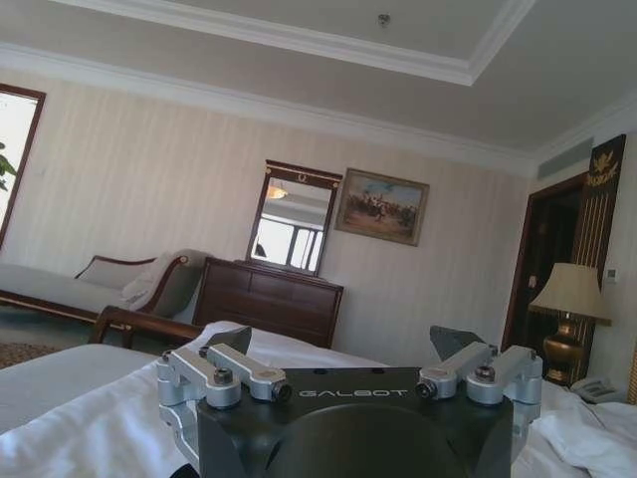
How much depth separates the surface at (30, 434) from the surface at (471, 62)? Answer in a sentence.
The surface at (471, 62) sits deeper in the scene than the surface at (30, 434), by 2.18 m.
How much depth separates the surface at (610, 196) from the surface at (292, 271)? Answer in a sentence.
The surface at (292, 271) sits deeper in the scene than the surface at (610, 196), by 1.13 m.
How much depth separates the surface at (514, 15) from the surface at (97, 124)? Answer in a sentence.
The surface at (97, 124) sits deeper in the scene than the surface at (514, 15), by 1.70 m.
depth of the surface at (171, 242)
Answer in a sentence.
The camera depth at the surface at (171, 242) is 3.75 m.
